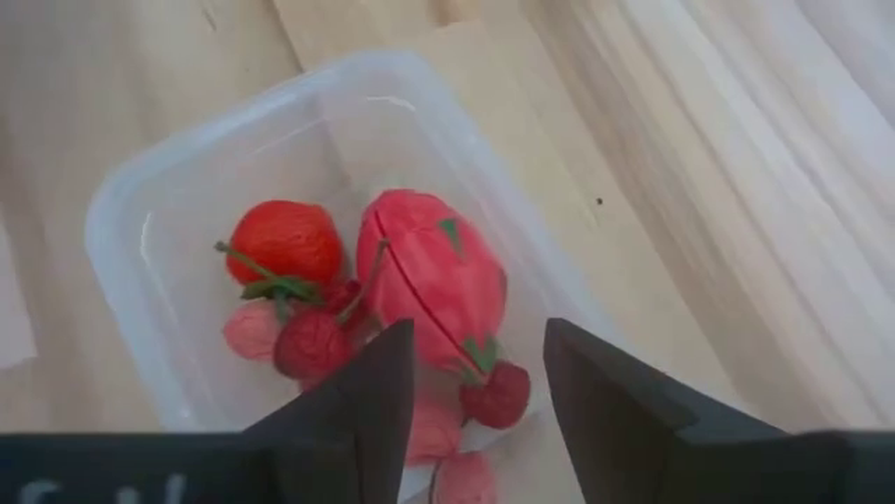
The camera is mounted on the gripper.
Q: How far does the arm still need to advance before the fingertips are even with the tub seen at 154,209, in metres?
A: about 0.048 m
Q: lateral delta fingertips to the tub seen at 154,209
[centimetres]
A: left 10.6 cm
